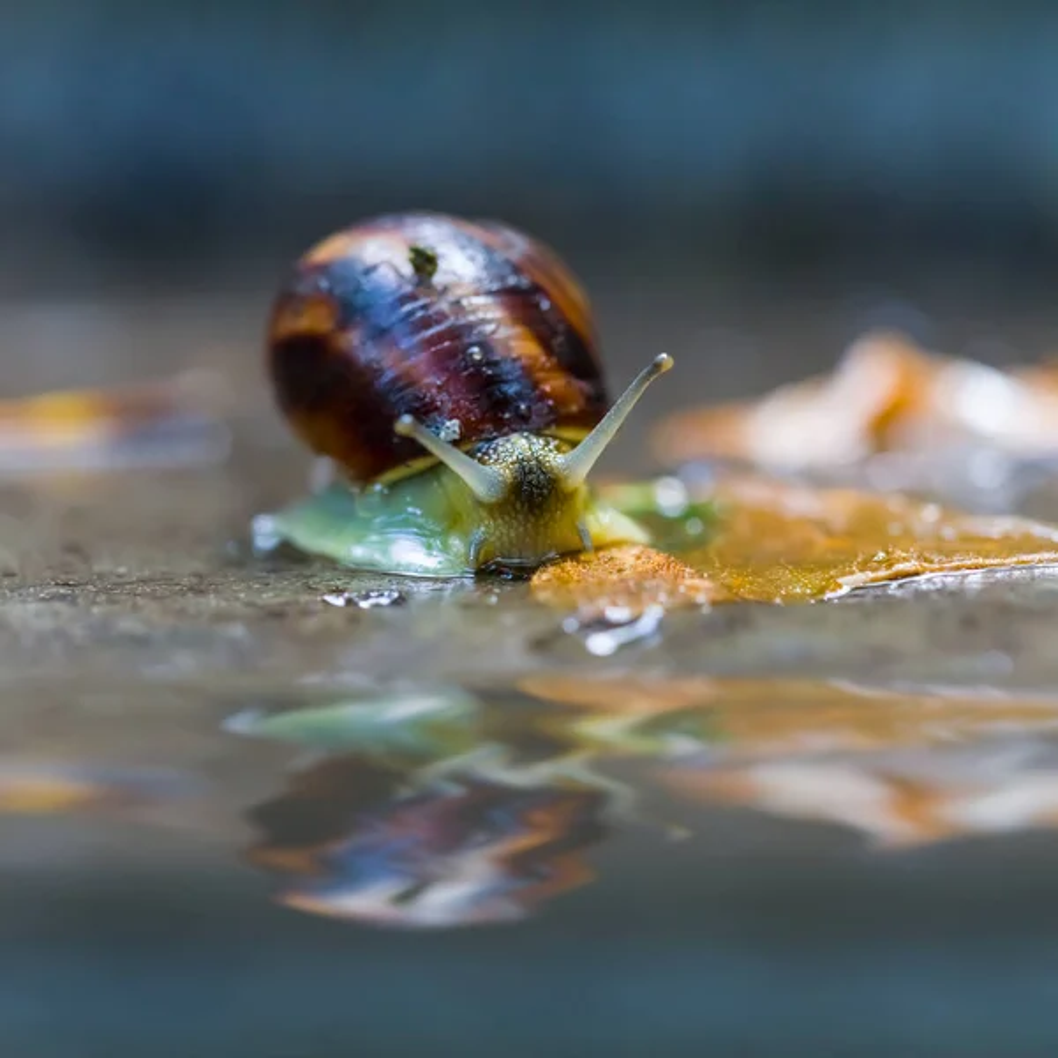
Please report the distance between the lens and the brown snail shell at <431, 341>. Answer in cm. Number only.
19.1

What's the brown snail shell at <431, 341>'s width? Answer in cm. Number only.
3.1

